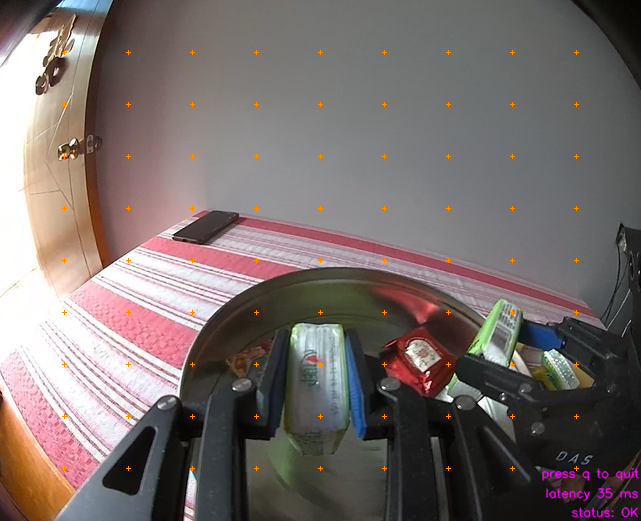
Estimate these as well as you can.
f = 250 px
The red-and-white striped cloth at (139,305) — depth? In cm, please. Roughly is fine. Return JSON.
{"result_cm": 23}
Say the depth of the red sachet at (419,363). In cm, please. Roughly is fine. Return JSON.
{"result_cm": 19}
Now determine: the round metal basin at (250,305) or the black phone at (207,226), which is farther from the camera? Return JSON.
{"result": "black phone"}
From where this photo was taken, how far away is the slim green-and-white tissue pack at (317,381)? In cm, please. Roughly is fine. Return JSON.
{"result_cm": 9}
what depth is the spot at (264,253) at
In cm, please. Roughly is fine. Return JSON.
{"result_cm": 39}
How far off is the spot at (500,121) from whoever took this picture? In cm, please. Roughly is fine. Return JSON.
{"result_cm": 34}
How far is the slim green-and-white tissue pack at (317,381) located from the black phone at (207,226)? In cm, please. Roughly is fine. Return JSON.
{"result_cm": 42}
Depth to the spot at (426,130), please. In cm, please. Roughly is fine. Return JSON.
{"result_cm": 40}
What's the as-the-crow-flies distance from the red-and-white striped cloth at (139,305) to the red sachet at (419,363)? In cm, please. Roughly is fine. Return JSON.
{"result_cm": 30}
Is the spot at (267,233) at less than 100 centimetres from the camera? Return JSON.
{"result": true}
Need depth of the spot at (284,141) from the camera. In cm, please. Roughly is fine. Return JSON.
{"result_cm": 45}
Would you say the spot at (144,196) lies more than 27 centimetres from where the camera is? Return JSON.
{"result": true}
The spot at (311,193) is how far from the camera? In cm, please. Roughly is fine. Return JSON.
{"result_cm": 49}
